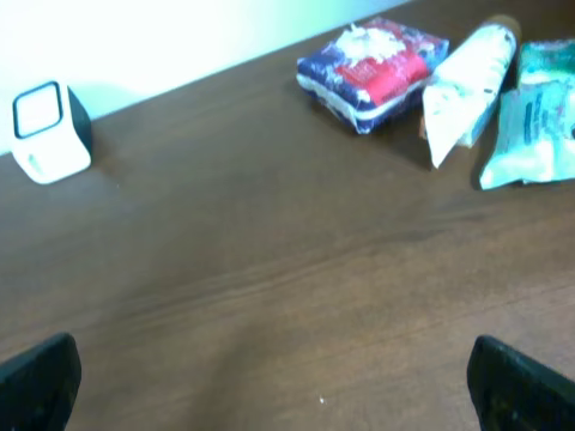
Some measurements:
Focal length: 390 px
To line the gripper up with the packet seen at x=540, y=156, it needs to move 8.5 inches to the right.
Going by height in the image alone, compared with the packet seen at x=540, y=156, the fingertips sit lower.
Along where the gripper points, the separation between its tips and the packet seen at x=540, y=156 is 9.0 inches.
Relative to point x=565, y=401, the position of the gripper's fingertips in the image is higher.
